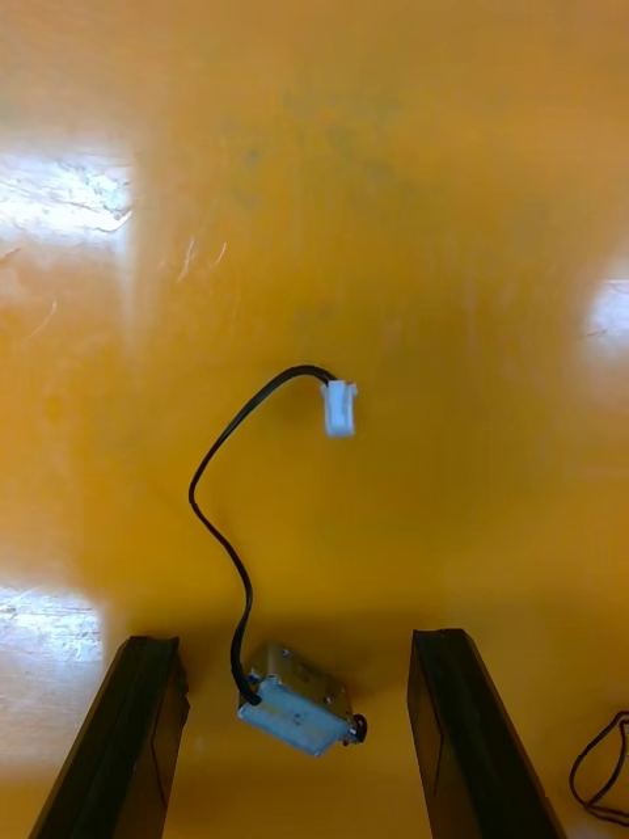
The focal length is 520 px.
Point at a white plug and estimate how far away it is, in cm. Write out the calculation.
Location: (338, 405)
Edges: (339, 380), (339, 437)
Size in the image = 437 − 380 = 57 px
Real size ≈ 1.0 cm
Distance from the camera = focal length × real size / size in the image = 520 × 1.0 / 57 = 9.1 cm
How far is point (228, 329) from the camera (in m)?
0.085
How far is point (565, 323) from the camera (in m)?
0.092
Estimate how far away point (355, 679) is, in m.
0.107
